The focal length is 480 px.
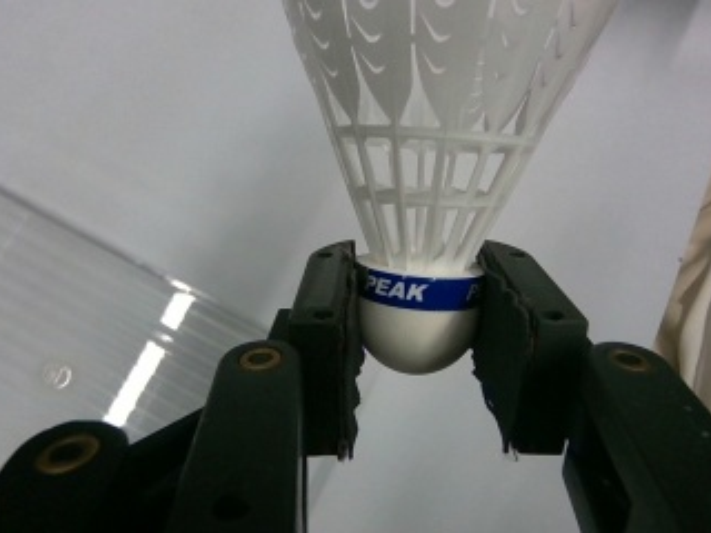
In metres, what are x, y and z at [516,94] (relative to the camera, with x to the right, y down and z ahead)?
(0.025, -0.026, 0.072)

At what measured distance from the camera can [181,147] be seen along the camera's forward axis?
31.4 centimetres

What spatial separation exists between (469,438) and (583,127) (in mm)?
218

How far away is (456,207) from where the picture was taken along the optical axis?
0.083 metres

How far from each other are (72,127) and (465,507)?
13.25 inches

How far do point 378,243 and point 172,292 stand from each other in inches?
9.23

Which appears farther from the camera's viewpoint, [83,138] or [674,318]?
[674,318]

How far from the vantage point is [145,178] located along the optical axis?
309 mm

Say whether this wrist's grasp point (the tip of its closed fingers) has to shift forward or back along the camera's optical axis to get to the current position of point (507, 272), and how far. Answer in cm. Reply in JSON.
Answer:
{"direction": "back", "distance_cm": 2.2}

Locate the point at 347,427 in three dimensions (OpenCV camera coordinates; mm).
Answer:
(-1, 27, 82)

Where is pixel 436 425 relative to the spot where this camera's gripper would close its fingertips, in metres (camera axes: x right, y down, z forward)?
(0.034, 0.084, 0.165)

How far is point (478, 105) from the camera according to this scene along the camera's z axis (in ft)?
0.239

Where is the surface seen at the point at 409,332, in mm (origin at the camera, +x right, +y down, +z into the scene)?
(11, 13, 92)

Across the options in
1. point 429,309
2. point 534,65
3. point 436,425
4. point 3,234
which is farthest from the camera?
point 3,234

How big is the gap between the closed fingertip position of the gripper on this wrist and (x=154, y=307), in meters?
0.223

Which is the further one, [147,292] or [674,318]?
[674,318]

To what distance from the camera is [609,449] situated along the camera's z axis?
0.060m

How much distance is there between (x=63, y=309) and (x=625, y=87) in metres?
0.393

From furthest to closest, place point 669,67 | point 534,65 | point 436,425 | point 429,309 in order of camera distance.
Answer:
point 669,67 → point 436,425 → point 429,309 → point 534,65

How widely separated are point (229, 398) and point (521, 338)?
0.046 meters

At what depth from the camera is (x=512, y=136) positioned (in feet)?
0.251

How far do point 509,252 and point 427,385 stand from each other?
196 mm

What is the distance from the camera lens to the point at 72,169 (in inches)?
12.19

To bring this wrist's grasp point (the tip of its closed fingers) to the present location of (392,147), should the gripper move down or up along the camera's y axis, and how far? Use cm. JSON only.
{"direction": "up", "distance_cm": 2.7}

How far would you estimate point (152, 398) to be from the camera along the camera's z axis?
0.916 ft

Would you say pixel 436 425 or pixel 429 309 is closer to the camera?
pixel 429 309

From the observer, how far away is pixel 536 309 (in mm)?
77
